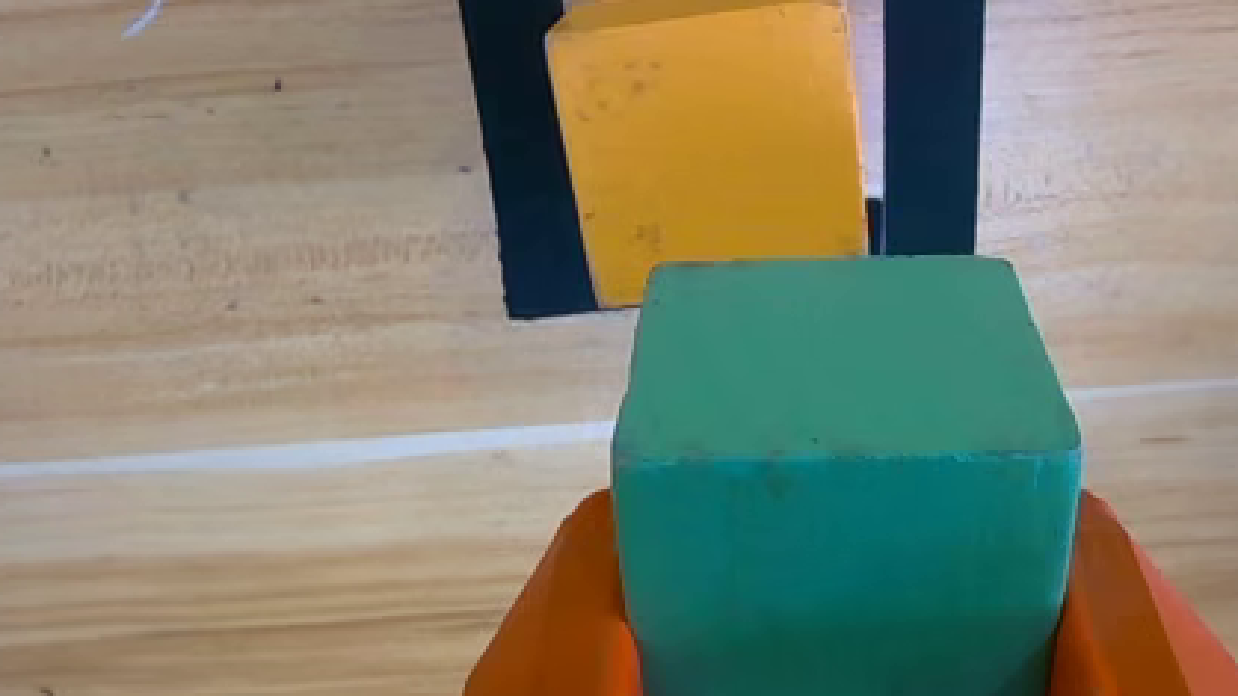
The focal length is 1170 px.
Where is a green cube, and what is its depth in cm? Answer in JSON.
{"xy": [842, 457], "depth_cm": 9.8}
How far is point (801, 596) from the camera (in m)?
0.106
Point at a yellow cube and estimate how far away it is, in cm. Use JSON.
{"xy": [706, 96], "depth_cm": 15.6}
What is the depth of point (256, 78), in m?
0.229
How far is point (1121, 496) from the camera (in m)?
0.283
